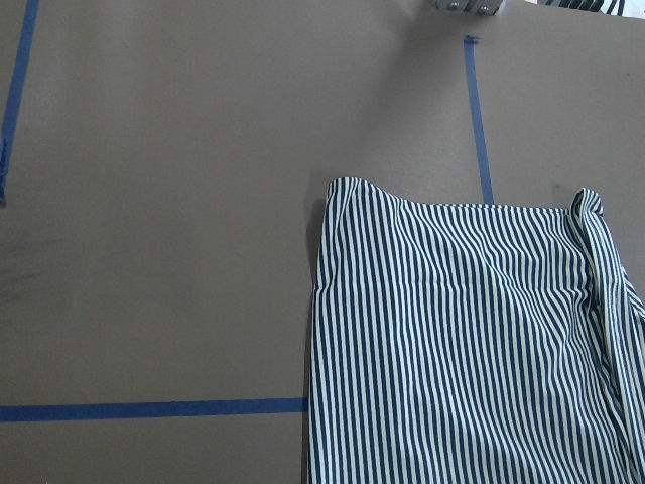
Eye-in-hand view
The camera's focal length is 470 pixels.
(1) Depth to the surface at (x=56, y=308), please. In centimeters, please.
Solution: 33.1 cm
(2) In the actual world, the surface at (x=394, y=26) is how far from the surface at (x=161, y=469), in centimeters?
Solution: 43.0 cm
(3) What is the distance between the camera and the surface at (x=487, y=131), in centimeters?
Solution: 44.1 cm
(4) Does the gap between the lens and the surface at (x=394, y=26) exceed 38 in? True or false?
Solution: false
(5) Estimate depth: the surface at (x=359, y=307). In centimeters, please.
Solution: 36.5 cm
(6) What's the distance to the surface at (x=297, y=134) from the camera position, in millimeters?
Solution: 406 mm
